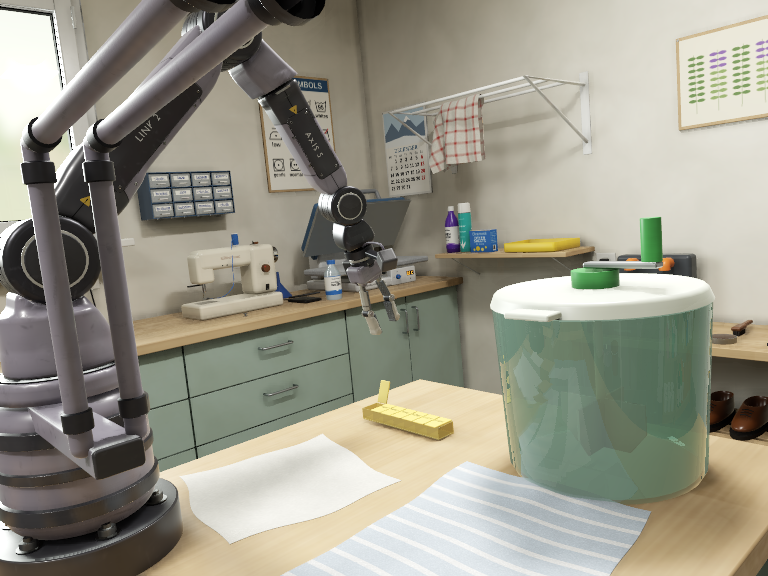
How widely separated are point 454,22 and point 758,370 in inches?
78.56

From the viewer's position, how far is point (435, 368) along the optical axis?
3065 millimetres

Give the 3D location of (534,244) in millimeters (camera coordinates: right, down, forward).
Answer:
(621, -179, 2532)

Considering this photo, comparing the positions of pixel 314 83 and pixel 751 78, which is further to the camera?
pixel 314 83

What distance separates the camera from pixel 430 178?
10.413 ft

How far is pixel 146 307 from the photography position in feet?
8.727

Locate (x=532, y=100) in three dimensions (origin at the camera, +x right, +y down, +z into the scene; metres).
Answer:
(0.649, -0.820, 2.684)

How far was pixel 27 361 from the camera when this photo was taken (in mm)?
633

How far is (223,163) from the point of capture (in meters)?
2.886

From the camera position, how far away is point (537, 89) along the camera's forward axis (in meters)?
2.269

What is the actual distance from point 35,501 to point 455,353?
2640 millimetres

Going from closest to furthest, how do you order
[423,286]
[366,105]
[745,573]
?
[745,573], [423,286], [366,105]

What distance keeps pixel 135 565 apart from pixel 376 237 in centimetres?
262.8

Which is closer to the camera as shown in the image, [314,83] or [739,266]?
[739,266]

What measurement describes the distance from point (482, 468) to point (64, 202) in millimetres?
612

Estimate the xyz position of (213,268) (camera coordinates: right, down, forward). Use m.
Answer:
(-0.693, -0.079, 2.495)

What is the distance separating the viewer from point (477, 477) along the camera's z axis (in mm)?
813

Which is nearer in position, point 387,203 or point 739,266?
point 739,266

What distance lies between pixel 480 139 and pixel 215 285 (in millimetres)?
1378

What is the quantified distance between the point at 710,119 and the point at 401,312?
4.841 feet

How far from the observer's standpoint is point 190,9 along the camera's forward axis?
0.279 m

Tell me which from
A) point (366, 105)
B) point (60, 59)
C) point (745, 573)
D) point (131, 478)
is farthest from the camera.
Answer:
point (366, 105)

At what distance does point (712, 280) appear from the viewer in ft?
7.386
